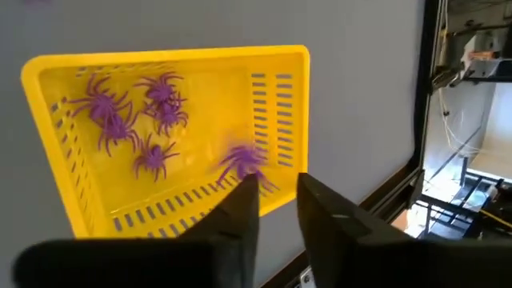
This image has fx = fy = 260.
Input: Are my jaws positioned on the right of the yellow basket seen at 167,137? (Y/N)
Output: Y.
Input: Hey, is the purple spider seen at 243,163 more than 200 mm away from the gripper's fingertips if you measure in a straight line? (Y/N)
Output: N.
